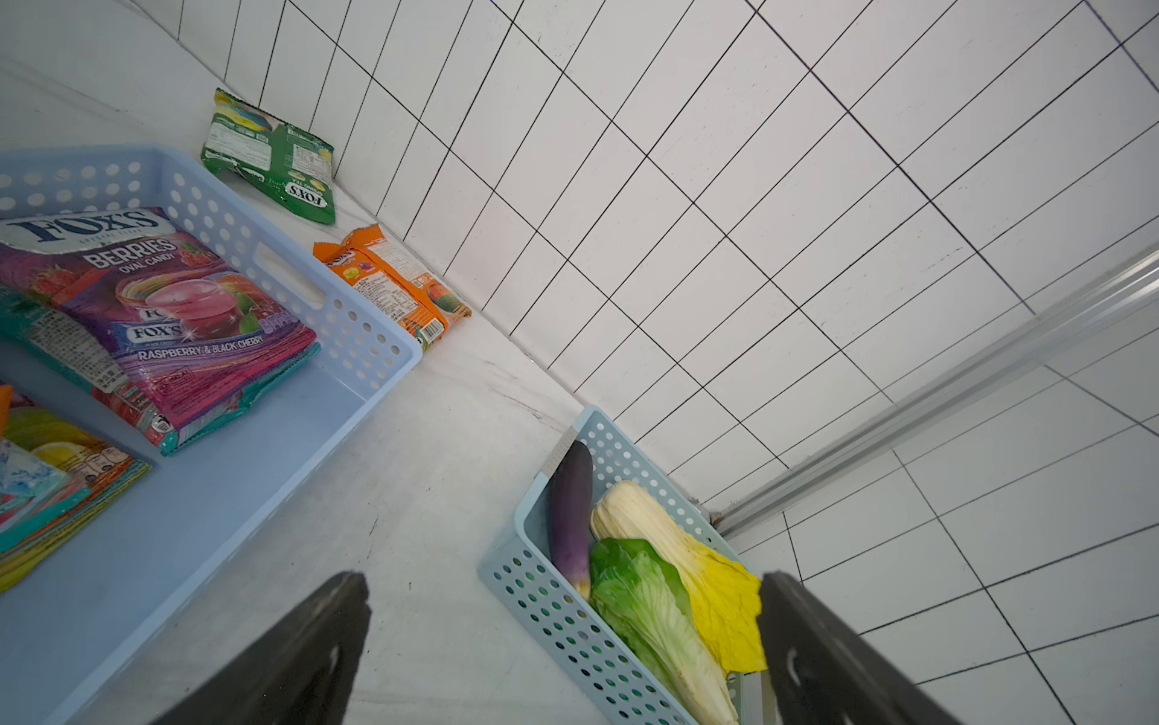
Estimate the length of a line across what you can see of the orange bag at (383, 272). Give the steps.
Real size ~ 15.5 cm
Edges: (345, 239), (448, 328)
Size in the image = sqrt((448 - 345)**2 + (328 - 239)**2) = 136 px
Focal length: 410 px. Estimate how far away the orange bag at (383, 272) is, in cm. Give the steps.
Depth = focal length * real size / size in the image = 410 * 15.5 / 136 = 46.7 cm
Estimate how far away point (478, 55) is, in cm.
49.7
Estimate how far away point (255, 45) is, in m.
0.56
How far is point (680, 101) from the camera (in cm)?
45.8
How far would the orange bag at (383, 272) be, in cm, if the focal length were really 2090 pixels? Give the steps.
Depth = focal length * real size / size in the image = 2090 * 15.5 / 136 = 238.2 cm
